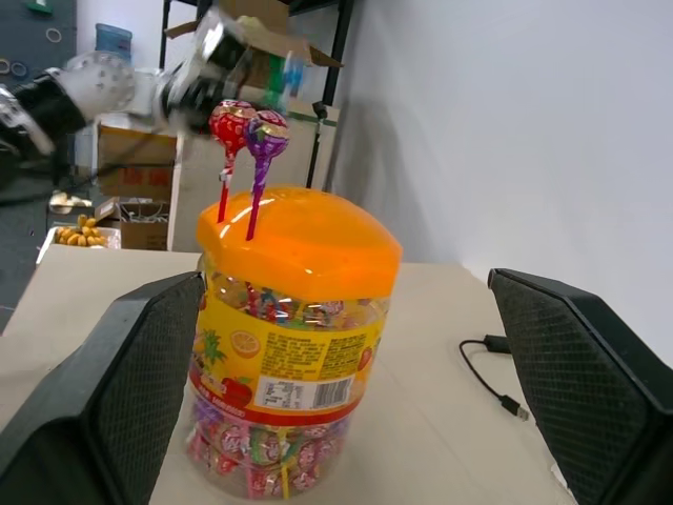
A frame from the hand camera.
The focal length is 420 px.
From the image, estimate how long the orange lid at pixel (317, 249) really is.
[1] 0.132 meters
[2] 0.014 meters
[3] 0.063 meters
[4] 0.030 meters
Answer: 1
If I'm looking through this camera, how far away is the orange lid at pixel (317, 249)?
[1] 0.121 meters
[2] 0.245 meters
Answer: 2
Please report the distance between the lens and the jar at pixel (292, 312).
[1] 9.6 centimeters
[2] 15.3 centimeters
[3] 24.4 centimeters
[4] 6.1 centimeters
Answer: 3
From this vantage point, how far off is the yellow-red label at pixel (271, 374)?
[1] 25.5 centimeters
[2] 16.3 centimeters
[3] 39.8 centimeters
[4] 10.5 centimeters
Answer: 1
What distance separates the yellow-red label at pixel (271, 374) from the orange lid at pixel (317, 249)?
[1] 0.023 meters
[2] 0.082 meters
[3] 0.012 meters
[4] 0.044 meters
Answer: 2
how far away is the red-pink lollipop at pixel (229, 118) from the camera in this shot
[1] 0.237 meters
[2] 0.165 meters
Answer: 1
